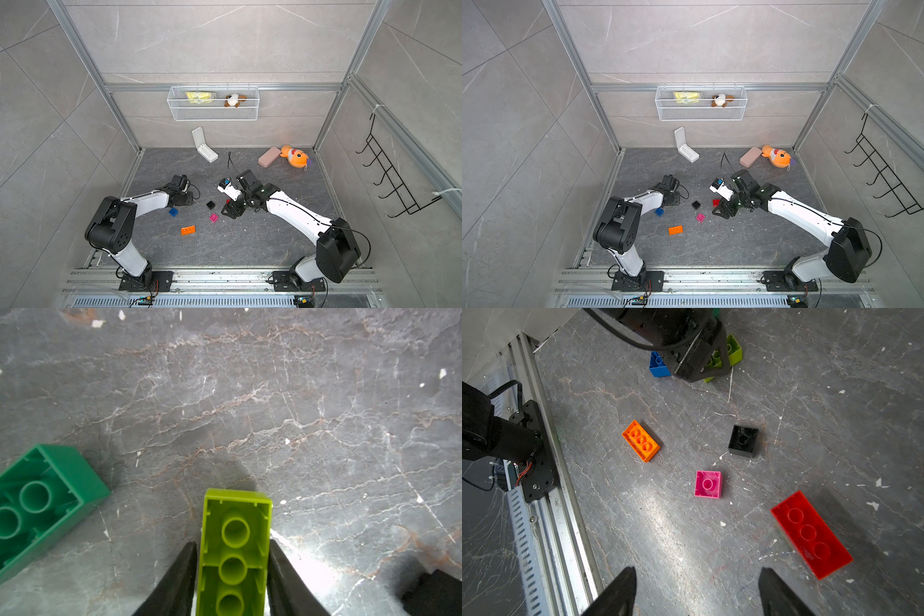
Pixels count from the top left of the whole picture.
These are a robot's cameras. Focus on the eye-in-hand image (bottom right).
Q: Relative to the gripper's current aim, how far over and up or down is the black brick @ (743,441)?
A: right 53 mm and up 15 mm
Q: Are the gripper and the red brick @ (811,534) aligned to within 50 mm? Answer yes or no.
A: no
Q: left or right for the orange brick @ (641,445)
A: left
